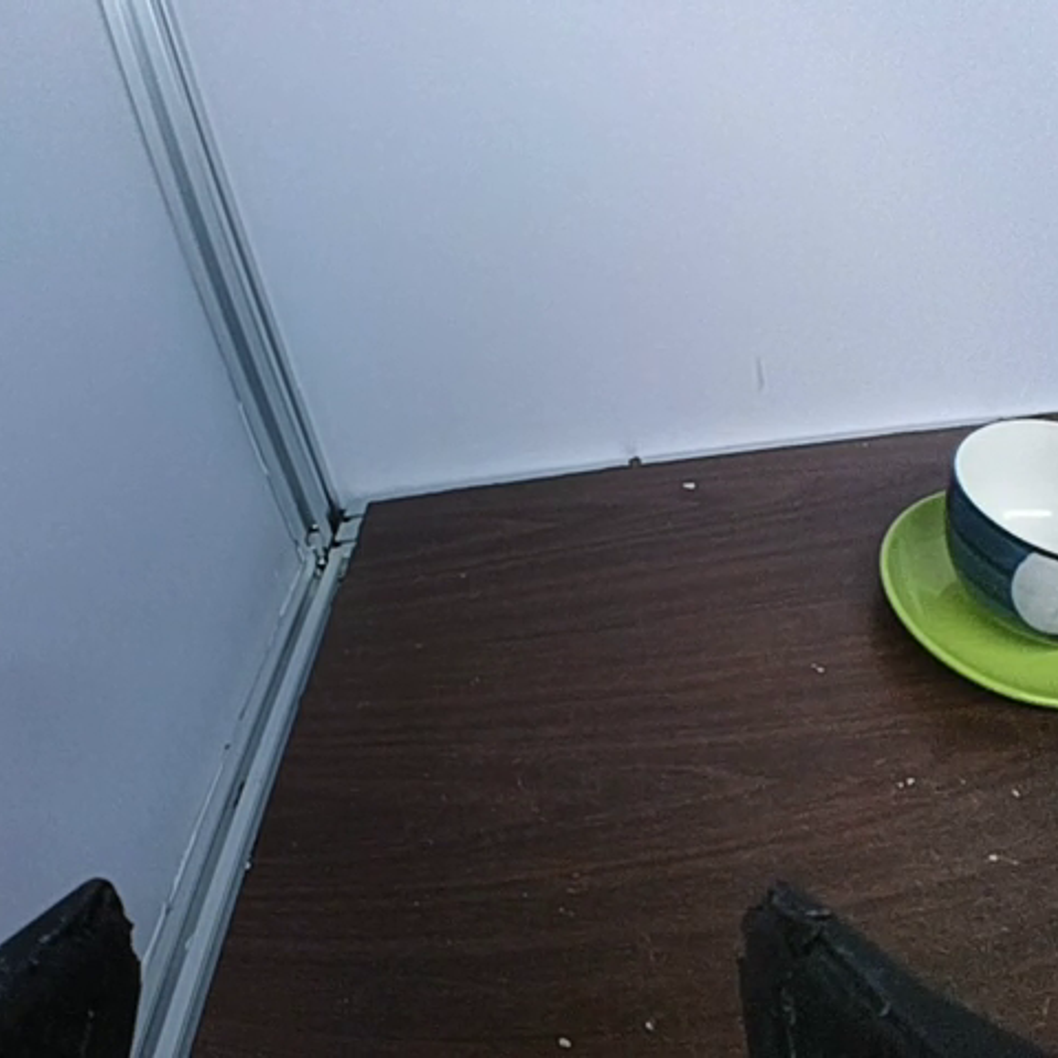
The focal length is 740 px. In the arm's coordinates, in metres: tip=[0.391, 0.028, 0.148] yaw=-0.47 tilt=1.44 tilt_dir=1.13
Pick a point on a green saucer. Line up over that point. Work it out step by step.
Green saucer: pixel (1026, 671)
Where the gripper would land: below the picture
Error right in the picture ≈ 0.215 m
Error up in the picture ≈ 0.120 m
Picture right, in the arm's axes = (cos(yaw), sin(yaw)) = (cos(-0.47), sin(-0.47)) = (0.892, -0.453)
Picture up, in the arm's axes = (-sin(yaw), cos(yaw)) = (0.453, 0.892)
Move = error right × picture right + error up × picture up = 0.215 × (0.892, -0.453) + 0.120 × (0.453, 0.892) = (0.246, 0.010) m
New position = tip + move = (0.391, 0.028) + (0.246, 0.010) = (0.637, 0.038) m
Distance to move = √(0.246² + 0.010²) = 0.246 m
Lined up already (within 0.02 m)? 0.246 ≥ 0.02, so no
